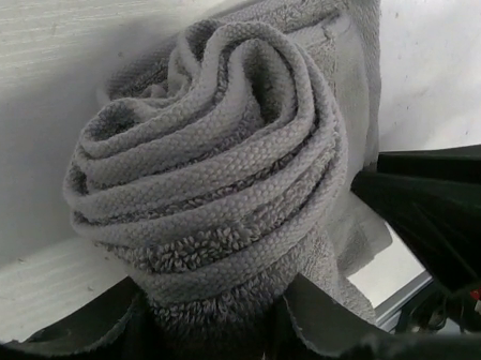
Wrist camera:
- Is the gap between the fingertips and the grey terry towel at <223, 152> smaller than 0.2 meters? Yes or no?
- yes
